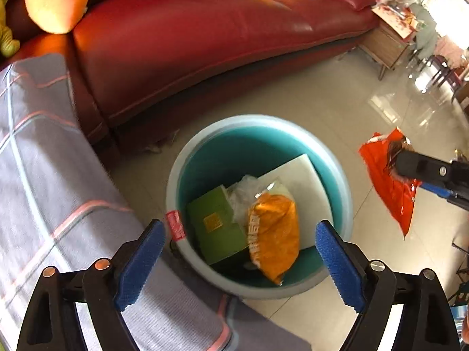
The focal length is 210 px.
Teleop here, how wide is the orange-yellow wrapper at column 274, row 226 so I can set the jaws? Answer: Approximately 61 millimeters.
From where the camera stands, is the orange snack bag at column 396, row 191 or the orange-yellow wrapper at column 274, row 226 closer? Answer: The orange snack bag.
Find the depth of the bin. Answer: Approximately 307 millimeters.
